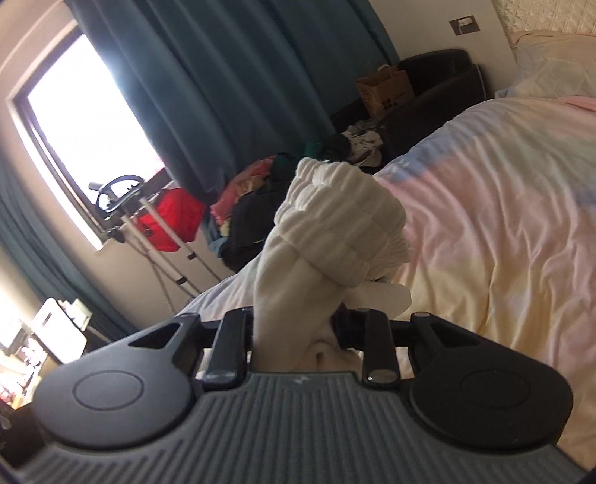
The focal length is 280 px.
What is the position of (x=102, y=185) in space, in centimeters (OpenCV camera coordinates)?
(-84.9, -19.2, 93.8)

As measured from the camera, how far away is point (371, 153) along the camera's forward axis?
3.780 feet

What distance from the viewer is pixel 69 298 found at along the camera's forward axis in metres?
1.391

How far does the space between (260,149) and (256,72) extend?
1.476 feet

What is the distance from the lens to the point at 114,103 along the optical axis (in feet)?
4.273

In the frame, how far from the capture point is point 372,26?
4.500 ft

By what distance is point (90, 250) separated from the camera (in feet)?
4.890

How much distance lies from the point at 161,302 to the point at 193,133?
117.3 cm

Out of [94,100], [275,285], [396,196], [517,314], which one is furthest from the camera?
[94,100]

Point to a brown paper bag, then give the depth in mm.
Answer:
(386,93), 1284 mm

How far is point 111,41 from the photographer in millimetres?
1012

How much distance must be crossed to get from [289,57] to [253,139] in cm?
51.9

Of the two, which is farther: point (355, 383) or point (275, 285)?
point (275, 285)

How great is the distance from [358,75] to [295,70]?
1.326 ft

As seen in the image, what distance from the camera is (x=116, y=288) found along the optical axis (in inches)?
63.69

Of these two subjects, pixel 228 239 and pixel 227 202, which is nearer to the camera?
pixel 228 239

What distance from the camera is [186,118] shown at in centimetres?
131.4

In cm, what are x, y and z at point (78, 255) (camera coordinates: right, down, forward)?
(-158.0, 17.1, 147.0)

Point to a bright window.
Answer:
(86, 123)
